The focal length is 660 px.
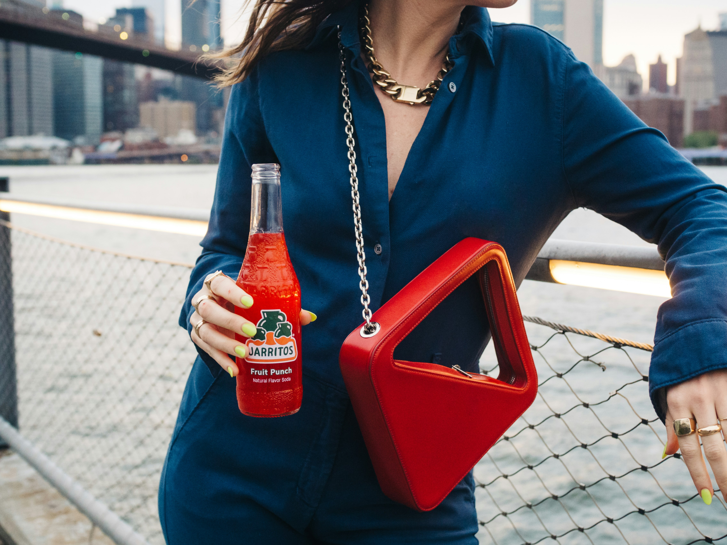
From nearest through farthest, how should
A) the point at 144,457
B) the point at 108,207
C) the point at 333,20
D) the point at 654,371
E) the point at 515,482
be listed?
the point at 654,371, the point at 333,20, the point at 108,207, the point at 144,457, the point at 515,482

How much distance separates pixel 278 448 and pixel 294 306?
0.21 metres

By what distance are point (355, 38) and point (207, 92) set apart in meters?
0.36

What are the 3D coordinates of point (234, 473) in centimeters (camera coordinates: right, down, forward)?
(-18, 28, 93)

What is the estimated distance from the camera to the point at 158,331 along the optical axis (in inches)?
96.9

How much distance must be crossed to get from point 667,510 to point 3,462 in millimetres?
4671

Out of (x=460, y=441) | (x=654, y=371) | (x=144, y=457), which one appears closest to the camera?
(x=654, y=371)

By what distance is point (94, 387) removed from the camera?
5.95 meters

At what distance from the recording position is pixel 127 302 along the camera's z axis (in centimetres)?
1009

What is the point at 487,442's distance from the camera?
2.86 feet

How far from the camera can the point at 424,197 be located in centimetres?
87

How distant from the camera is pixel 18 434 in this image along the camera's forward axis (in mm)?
2469

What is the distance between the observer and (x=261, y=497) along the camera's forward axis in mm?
906

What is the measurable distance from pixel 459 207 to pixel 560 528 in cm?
522

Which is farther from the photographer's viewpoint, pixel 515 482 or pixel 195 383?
pixel 515 482

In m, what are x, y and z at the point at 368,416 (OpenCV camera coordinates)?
(0.01, 0.17, 0.79)

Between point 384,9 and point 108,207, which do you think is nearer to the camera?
point 384,9

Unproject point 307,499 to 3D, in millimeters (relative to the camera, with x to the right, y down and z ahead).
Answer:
(-75, 304, 887)

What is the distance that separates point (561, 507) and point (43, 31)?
27.5 m

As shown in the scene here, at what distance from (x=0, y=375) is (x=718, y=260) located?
111 inches

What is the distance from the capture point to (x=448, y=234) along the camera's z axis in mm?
875

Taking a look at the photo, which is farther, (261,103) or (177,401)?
(177,401)

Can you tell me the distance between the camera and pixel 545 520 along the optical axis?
5559 millimetres
